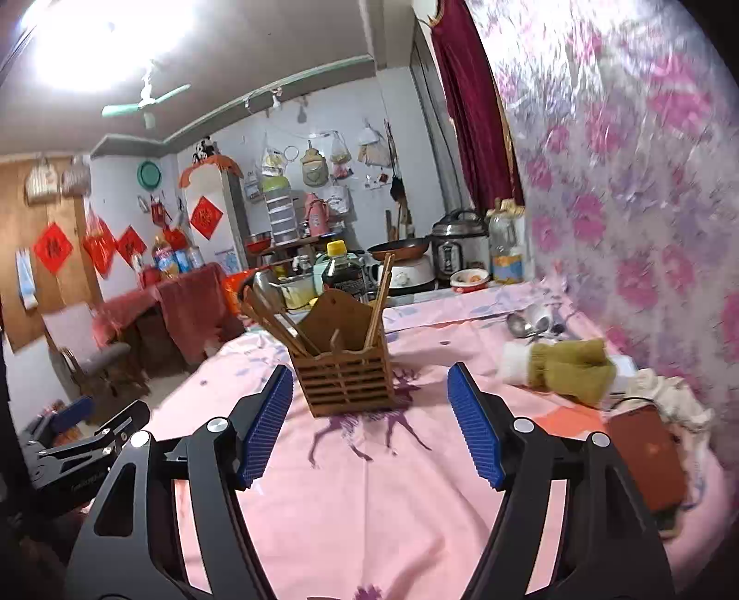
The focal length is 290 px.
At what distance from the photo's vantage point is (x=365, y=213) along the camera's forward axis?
2.585 meters

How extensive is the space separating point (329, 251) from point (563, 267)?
57.3cm

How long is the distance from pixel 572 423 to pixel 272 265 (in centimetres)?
242.8

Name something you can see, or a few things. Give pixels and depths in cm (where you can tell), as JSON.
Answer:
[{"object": "wooden ladle", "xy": [265, 318], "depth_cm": 39.2}, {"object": "brown wallet-like case", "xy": [647, 462]}, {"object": "green-and-white cloth", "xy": [564, 369], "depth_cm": 31.6}]

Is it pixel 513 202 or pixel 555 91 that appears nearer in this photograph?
pixel 555 91

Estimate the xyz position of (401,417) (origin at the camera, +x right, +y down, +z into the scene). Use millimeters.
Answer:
(47, 183, 399)

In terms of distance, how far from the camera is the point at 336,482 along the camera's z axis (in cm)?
30.2

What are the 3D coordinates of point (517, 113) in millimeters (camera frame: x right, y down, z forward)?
(382, -472, 550)

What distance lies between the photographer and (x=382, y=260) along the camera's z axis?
1.073 meters

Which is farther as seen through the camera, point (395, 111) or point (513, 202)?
point (395, 111)

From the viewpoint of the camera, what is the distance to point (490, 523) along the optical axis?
7.75 inches

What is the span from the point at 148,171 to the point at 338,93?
89.53 inches

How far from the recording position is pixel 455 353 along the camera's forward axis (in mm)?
543

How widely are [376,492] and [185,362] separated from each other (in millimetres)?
2025

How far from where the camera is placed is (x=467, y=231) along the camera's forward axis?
39.84 inches

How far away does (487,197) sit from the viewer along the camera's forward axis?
105.9cm

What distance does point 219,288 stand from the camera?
215.6 centimetres

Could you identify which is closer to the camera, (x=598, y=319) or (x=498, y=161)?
(x=598, y=319)
